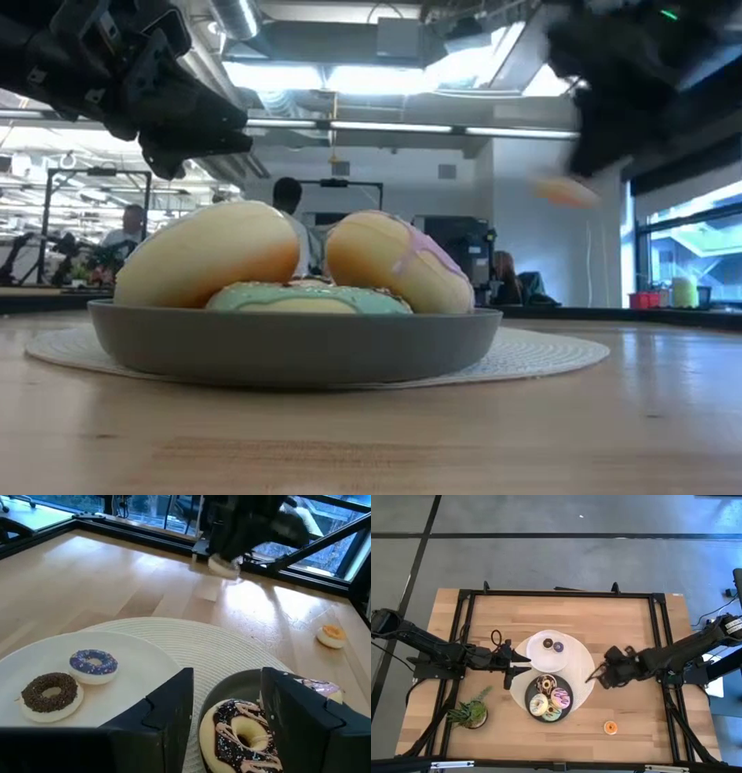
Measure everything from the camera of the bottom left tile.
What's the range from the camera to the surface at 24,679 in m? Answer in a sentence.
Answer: The estimated depth of the surface at 24,679 from the camera is 0.258m.
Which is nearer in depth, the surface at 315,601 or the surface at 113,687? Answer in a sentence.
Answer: Between the surface at 113,687 and the surface at 315,601, the nearer to the camera turns out to be the surface at 113,687.
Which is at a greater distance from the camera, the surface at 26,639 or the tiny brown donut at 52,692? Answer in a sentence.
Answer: Measured from the camera, the farther of the surface at 26,639 and the tiny brown donut at 52,692 is the surface at 26,639.
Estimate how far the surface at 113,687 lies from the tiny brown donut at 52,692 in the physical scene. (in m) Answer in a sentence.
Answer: The distance from the tiny brown donut at 52,692 to the surface at 113,687 is 0.057m.
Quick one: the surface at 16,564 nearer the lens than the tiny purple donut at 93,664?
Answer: No
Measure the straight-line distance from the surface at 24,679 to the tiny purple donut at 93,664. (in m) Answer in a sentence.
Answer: From the surface at 24,679 to the tiny purple donut at 93,664 it is 0.066m.
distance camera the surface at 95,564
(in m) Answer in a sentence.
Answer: The distance between the lens and the surface at 95,564 is 0.513m.
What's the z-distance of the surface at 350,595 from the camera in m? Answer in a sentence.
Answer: From the viewpoint of this photo, the surface at 350,595 is 0.569m away.
